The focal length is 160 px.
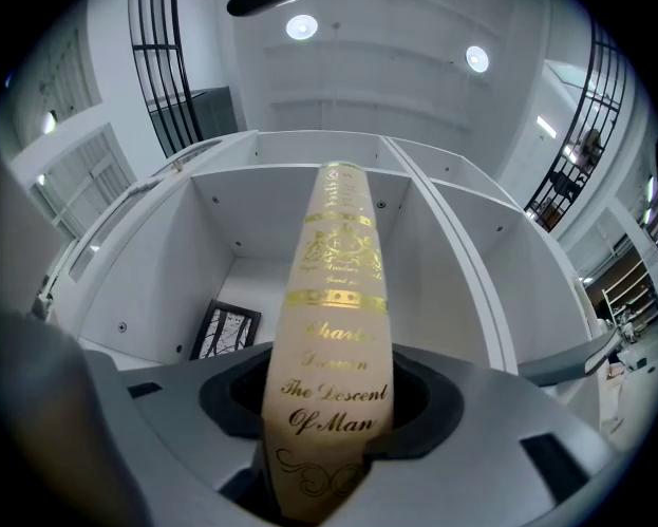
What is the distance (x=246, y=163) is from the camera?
0.40 meters

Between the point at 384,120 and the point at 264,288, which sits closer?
the point at 264,288

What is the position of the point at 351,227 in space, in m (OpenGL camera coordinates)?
(0.012, 0.020, -0.088)

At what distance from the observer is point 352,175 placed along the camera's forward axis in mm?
117

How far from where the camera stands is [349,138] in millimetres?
414

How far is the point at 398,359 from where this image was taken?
0.06m

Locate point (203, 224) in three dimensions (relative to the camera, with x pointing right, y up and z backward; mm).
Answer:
(-266, 83, -281)

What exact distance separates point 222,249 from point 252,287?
126mm

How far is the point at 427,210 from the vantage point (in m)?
0.17

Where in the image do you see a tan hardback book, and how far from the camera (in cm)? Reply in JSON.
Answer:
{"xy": [334, 312], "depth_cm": 6.0}

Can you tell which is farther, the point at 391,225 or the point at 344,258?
the point at 391,225

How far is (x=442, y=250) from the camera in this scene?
14.4 cm

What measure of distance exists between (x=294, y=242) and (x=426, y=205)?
0.886ft

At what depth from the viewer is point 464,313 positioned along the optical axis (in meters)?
0.10

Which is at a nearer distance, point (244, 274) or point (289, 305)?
point (289, 305)

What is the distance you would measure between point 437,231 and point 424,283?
6.3cm

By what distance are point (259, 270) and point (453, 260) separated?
1.303 ft

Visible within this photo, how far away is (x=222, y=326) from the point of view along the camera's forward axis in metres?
0.28
